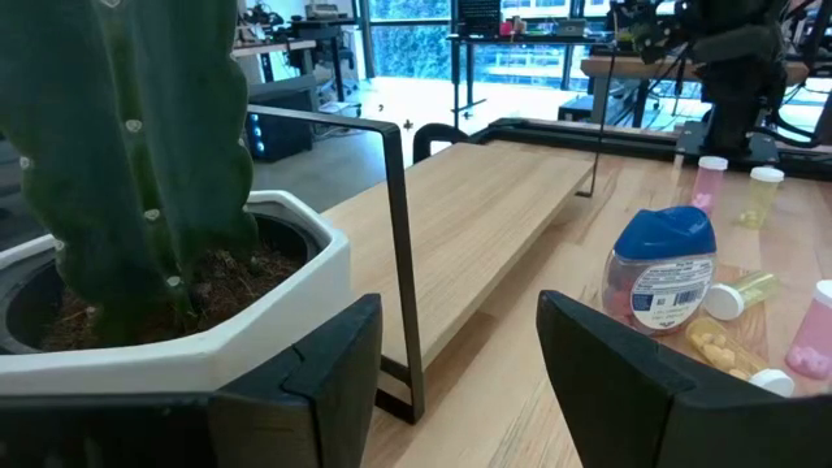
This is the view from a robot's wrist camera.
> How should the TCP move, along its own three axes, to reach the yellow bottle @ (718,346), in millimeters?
It's 196 mm right, 114 mm down and 150 mm forward.
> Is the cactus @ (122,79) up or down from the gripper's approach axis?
To aim directly at the cactus @ (122,79), the end effector must shift, in its own frame, up.
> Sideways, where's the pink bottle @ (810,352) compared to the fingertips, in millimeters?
Approximately 246 mm right.
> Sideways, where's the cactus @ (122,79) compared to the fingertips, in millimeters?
Approximately 89 mm left.
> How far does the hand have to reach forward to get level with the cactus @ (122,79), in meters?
0.022 m forward.
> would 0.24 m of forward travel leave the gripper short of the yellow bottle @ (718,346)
Nope
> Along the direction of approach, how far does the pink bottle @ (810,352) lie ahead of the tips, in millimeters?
Close to 137 mm.
